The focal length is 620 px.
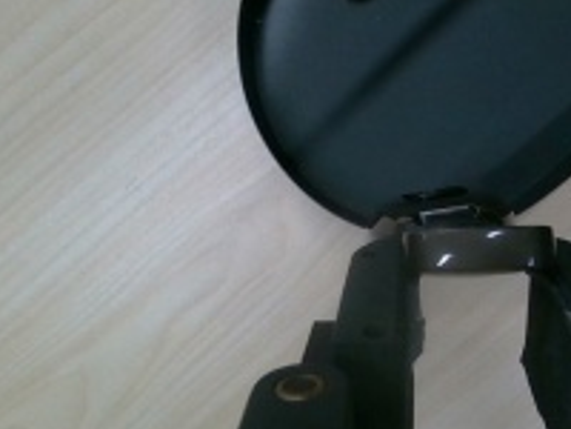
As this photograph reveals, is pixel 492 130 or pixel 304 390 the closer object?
pixel 304 390

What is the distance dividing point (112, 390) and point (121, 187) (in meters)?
0.097

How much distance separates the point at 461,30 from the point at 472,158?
0.184 feet

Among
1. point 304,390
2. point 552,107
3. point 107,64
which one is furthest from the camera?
point 107,64

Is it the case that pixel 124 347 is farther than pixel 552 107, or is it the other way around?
pixel 124 347

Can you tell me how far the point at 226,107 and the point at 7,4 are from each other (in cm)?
10.0

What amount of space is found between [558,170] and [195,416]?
20.7cm

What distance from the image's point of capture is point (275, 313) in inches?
11.59

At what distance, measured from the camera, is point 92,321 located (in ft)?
1.010

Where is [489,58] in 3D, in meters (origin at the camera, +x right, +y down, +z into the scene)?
(0.090, -0.069, 0.265)

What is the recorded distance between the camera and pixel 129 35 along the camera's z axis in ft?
0.949

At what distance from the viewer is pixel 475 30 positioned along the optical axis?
0.265 metres

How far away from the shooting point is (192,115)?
0.948 feet

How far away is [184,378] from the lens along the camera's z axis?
0.305 metres

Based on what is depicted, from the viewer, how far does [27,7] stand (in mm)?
294

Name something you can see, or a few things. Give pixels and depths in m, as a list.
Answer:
- black oval tray (521, 35): 0.262 m

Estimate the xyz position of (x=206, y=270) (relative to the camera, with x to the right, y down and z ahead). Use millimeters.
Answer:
(-34, 26, 296)

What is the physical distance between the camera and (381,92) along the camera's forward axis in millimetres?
274
